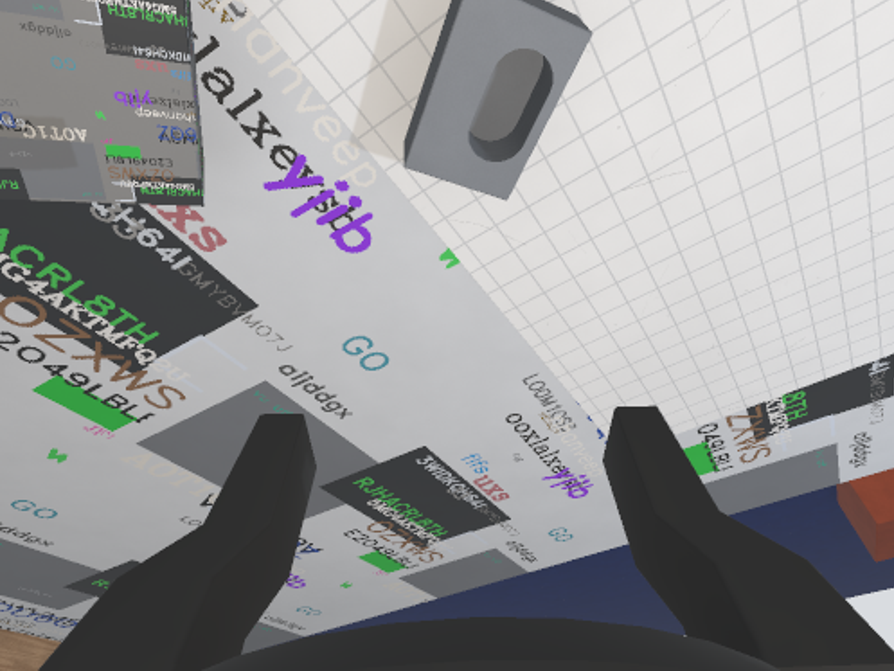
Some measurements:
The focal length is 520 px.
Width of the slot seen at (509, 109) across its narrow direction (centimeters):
2.5cm
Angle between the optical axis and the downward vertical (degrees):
45 degrees
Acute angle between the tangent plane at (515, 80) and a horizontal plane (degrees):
0 degrees
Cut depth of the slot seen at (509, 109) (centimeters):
2.1cm
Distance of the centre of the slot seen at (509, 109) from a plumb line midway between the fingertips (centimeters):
3.2cm
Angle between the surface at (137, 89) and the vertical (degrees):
76 degrees
